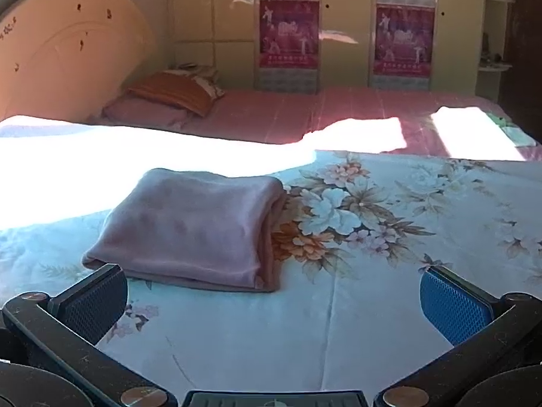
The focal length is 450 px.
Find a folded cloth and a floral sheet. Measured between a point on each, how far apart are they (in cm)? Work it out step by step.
Folded cloth: pixel (191, 226), depth ~ 60.4 cm
Floral sheet: pixel (484, 226), depth ~ 64.6 cm
Offset in the image plane ~ 44.5 cm
Depth offset = 64.6 - 60.4 = 4.2 cm
Total distance = sqrt(offset in the image plane**2 + depth offset**2) = sqrt(44.5**2 + 4.2**2) = 44.7 cm
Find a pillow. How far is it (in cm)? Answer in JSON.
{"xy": [173, 94], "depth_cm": 208.5}
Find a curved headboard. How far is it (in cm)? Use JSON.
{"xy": [48, 46], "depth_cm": 149.7}
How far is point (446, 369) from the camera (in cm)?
6.3
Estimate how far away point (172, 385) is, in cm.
39.0
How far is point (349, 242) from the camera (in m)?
0.62
